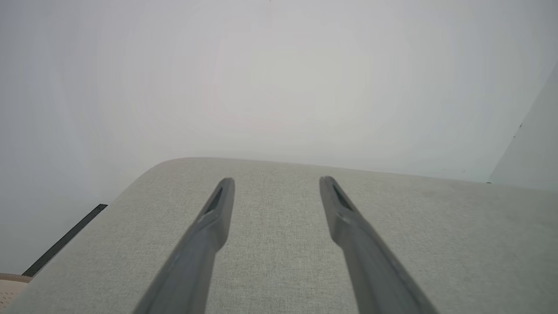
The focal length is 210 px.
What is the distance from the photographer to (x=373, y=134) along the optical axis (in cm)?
63.5

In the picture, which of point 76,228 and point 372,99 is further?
point 76,228

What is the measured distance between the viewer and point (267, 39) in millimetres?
526

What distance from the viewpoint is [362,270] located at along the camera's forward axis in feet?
0.207

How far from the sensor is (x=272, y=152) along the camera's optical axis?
26.39 inches

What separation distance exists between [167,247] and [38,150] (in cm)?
62.9

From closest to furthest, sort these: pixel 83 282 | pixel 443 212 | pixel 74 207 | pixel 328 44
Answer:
pixel 83 282
pixel 443 212
pixel 328 44
pixel 74 207

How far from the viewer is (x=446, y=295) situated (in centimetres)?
22.5

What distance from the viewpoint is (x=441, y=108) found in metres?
0.598

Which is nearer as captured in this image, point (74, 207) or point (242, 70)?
point (242, 70)

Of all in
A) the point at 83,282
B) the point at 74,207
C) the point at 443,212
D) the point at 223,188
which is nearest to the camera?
the point at 223,188

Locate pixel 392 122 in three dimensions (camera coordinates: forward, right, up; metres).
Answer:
(0.620, 0.343, 0.078)

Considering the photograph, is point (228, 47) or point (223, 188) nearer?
point (223, 188)

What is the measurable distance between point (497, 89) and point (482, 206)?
40.9 cm

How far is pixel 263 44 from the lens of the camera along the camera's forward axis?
0.532 meters

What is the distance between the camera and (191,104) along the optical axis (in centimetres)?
61.4

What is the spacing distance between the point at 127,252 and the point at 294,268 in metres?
0.210

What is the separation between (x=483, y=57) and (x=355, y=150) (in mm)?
403

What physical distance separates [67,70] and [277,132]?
0.618 meters

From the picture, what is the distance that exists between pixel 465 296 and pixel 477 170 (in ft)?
2.172

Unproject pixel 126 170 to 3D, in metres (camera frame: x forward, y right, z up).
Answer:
(0.727, -0.514, -0.073)

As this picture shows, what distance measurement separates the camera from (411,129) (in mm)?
628

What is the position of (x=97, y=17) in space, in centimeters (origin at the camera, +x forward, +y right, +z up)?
(51.2, -44.4, 32.9)
